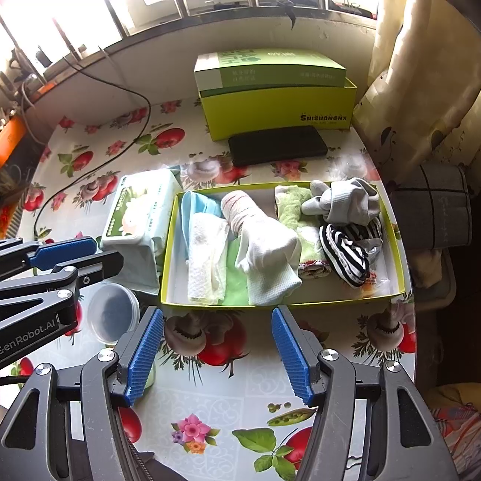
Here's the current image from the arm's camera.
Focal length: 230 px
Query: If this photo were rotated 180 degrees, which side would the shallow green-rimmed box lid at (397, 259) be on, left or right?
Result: Left
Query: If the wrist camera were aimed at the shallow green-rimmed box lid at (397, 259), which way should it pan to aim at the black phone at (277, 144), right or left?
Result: Left
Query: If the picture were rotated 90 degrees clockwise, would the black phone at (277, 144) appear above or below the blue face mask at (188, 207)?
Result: Below
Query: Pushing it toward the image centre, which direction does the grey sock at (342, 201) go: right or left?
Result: Left
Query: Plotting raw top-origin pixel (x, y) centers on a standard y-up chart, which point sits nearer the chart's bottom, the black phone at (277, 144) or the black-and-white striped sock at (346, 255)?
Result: The black phone
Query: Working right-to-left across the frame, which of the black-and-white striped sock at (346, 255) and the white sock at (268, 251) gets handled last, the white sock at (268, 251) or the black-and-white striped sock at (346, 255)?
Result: The white sock
